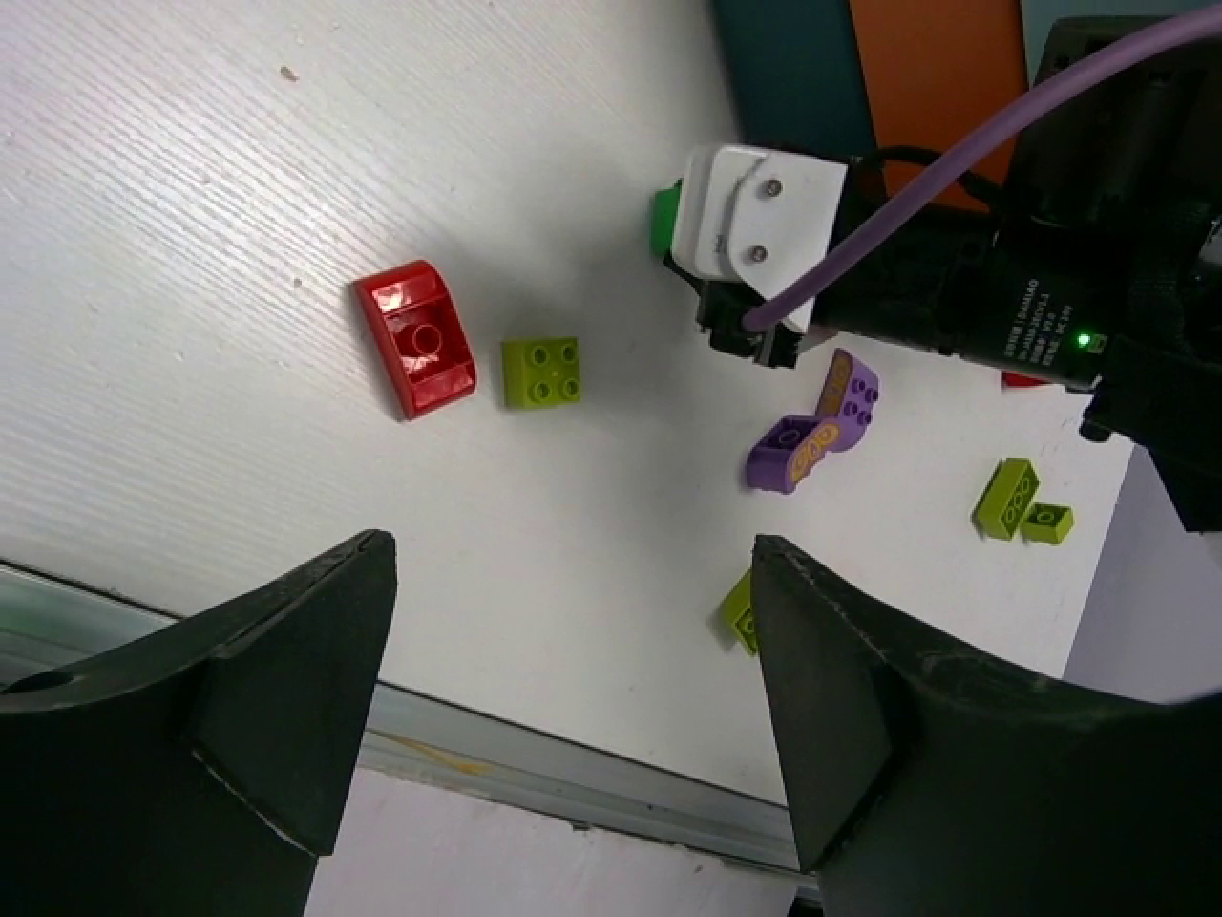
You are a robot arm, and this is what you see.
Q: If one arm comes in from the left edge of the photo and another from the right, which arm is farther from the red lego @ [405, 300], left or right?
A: right
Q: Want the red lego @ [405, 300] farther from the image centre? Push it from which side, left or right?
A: right
